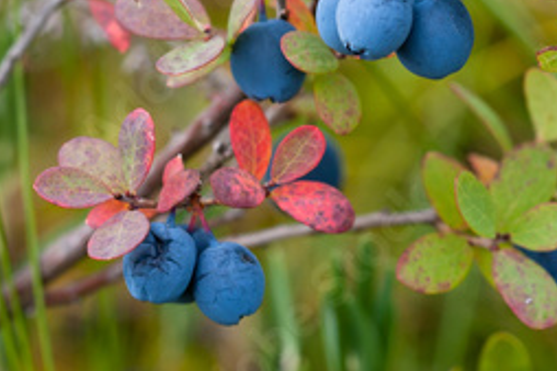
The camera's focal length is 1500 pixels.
Operator: i need the depth for the blue berry cluster at [196, 273]
No need to be exact. Say it as you would aloud.
Robot: eighteen centimetres
